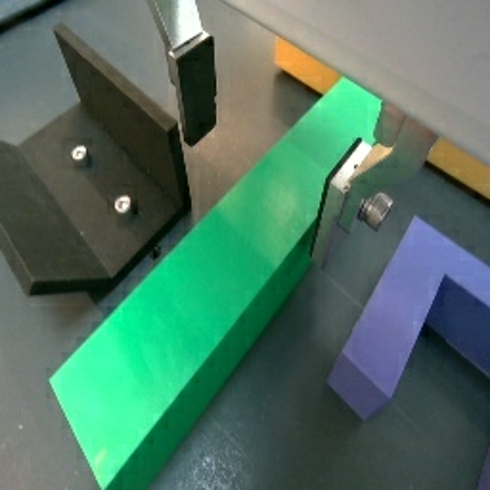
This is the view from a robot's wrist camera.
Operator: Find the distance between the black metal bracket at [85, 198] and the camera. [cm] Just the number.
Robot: 18.2
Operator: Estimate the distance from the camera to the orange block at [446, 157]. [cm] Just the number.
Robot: 18.3
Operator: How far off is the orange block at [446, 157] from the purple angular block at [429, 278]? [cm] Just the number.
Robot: 9.0
